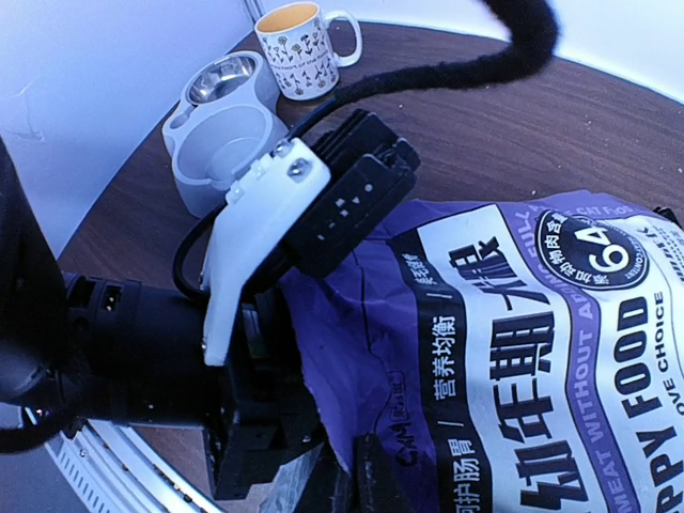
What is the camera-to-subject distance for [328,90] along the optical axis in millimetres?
476

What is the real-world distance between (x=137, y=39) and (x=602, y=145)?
2.396ft

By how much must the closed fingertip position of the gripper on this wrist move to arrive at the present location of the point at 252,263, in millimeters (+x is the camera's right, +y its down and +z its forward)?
(-28, -52, 8)

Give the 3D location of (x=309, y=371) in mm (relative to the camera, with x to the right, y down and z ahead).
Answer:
(-10, 32, 96)

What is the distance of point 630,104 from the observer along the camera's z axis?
14.54 inches

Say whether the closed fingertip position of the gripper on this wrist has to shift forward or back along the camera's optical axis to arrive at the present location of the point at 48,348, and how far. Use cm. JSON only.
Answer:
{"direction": "back", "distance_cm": 2.0}

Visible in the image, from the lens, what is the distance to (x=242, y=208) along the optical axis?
0.111 meters

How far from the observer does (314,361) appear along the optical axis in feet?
0.332

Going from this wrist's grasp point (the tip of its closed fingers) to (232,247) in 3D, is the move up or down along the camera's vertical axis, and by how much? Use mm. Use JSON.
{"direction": "up", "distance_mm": 56}

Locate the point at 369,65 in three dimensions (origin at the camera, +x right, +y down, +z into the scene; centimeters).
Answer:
(3.3, -28.1, 49.2)

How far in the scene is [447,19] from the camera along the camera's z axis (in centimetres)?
51.0

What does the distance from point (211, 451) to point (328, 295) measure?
7.3 centimetres

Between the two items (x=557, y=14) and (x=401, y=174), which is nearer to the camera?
(x=401, y=174)

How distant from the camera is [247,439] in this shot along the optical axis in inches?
3.77

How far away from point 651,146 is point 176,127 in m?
0.637

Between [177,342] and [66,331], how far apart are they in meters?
0.039

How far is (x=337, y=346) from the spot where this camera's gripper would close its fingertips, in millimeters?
33

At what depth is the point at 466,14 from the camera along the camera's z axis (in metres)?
0.484

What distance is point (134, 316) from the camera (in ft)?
0.356

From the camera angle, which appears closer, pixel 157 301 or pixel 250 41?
pixel 157 301

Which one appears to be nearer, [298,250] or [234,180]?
[298,250]

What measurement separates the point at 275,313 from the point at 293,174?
0.053 metres

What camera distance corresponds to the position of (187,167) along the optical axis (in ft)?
1.358

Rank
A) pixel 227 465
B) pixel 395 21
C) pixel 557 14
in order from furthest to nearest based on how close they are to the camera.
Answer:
pixel 395 21 → pixel 557 14 → pixel 227 465

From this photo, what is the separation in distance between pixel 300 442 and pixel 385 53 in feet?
1.767

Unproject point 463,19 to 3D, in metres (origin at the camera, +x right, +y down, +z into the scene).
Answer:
(0.193, -0.389, 0.495)

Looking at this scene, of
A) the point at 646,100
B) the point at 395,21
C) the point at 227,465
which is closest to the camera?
the point at 227,465
